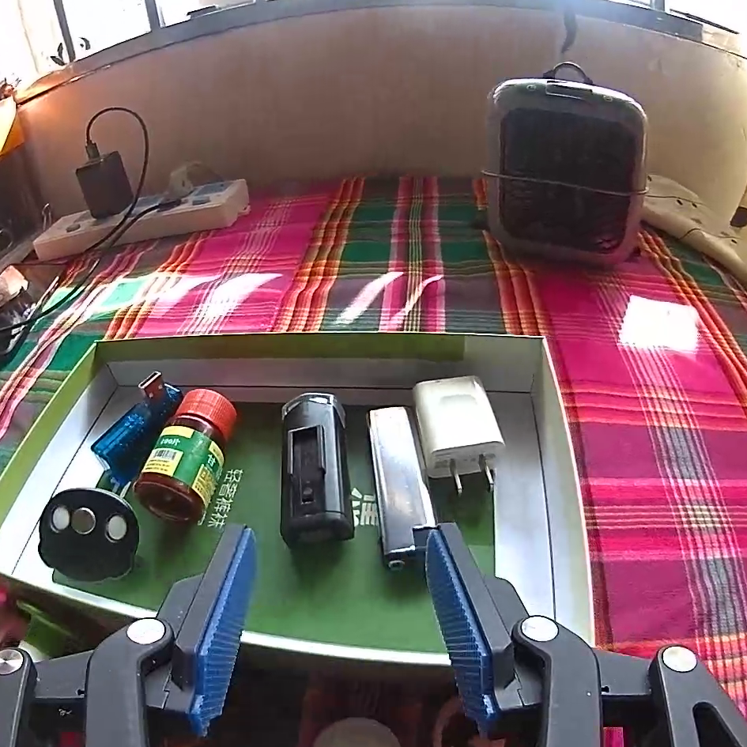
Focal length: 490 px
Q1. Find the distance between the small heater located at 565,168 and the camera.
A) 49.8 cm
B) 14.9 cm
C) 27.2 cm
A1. C)

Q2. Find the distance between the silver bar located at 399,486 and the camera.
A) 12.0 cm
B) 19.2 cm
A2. B)

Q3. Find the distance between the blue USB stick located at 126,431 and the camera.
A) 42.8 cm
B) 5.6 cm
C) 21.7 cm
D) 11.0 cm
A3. C)

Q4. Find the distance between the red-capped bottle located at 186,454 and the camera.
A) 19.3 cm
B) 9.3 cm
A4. A)

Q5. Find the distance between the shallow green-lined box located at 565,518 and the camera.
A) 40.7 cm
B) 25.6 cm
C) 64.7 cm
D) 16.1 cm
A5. D)

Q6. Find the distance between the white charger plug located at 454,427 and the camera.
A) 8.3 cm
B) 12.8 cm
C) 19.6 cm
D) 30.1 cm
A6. C)

